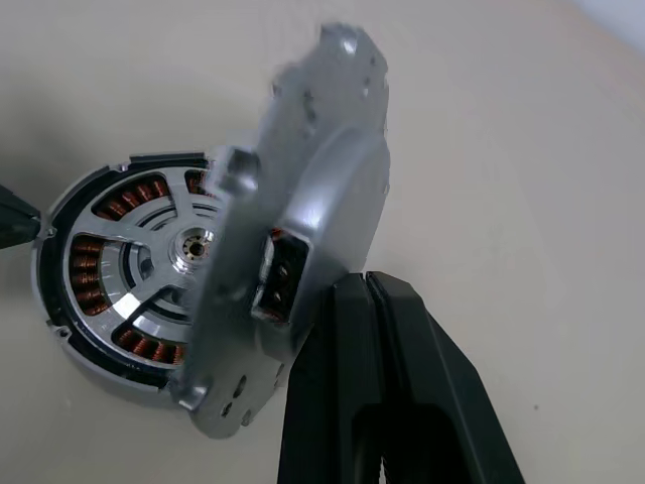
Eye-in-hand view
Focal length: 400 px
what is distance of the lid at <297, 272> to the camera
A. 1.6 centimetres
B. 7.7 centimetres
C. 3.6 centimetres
B. 7.7 centimetres
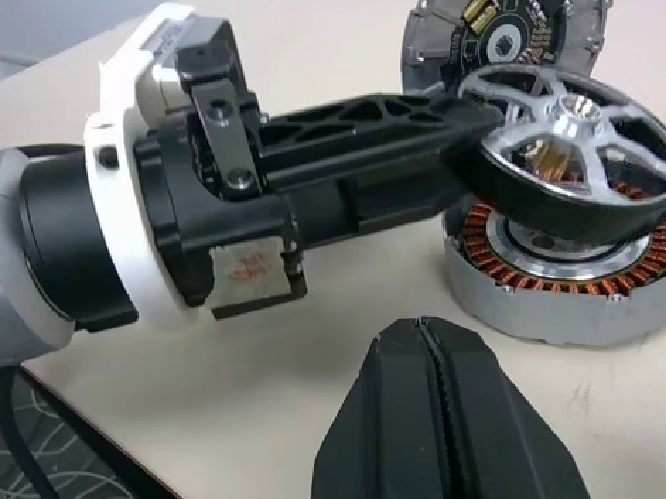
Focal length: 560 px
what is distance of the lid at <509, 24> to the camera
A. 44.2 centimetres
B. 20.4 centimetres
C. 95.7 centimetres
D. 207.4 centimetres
B. 20.4 centimetres
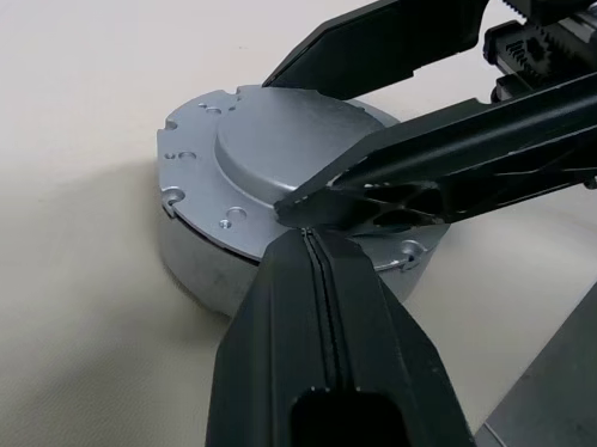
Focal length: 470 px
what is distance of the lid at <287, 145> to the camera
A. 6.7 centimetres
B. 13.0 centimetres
B. 13.0 centimetres
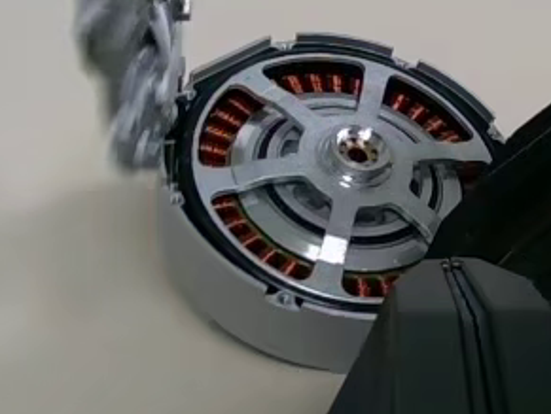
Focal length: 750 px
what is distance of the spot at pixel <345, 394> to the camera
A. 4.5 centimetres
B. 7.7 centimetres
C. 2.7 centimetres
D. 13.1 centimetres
B. 7.7 centimetres
